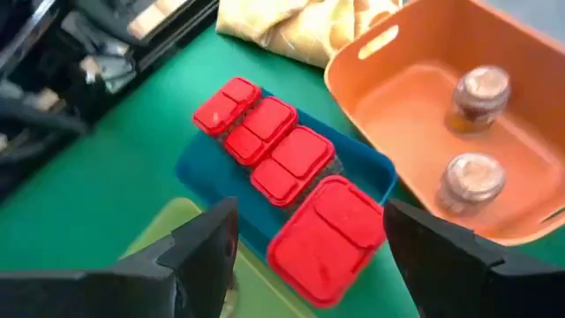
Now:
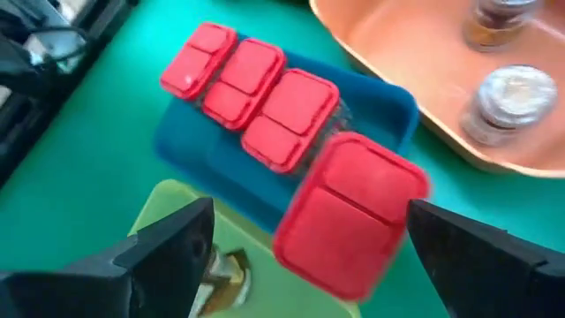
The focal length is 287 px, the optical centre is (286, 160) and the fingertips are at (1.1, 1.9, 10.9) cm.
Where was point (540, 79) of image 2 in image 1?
[491, 167]
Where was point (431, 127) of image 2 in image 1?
[408, 191]
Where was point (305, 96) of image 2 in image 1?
[307, 148]
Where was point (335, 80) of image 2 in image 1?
[333, 140]
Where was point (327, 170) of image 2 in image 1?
[317, 200]
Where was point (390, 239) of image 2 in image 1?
[359, 261]
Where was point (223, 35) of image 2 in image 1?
[250, 90]
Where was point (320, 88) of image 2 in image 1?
[320, 144]
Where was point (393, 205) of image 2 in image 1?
[364, 234]
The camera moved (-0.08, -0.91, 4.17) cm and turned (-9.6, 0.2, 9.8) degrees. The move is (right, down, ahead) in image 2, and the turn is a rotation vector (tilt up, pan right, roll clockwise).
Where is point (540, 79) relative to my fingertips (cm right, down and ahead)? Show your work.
Match in image 1: (491, 167)
Lens distortion: small
Without the rotation = (491, 167) rotated by (9.6, -0.2, -9.8) degrees = (488, 83)
Shift in x = 488 - 540 = -52 px
Pixels from centre = 488 - 286 = 202 px
Depth = (focal length × move right - pixels from centre × move ahead) / shift = (287 × (-0.08) - 202 × 4.17) / (-52) = (-22.96 - 842.34) / (-52) = -865.3 / (-52) = 16.6 cm
Right of the camera ≈ 14.9 cm
Down from the camera ≈ -4.7 cm
Offset = (right, down, depth) - fingertips = (14.9, -4.7, 16.6) - (1.1, 1.9, 10.9) = (13.8, -6.6, 5.7) cm
Between the fingers? no
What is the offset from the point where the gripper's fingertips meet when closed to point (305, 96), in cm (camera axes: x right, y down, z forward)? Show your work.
Match in image 1: (307, 148)
Lens distortion: small
Without the rotation = (307, 148) rotated by (9.6, -0.2, -9.8) degrees = (300, 96)
Shift in x = 300 - 305 = -5 px, too small to triangulate
Depth by eye ≈ 18.3 cm
Right of the camera = (x - centre x) × depth / focal length = (305 - 286) × 18.3 / 287 = 1.2 cm
Down from the camera = (y - centre y) × depth / focal length = (96 - 160) × 18.3 / 287 = -4.1 cm
Offset = (right, down, depth) - fingertips = (1.2, -4.1, 18.3) - (1.1, 1.9, 10.9) = (0.1, -6.0, 7.4) cm
Between the fingers? no
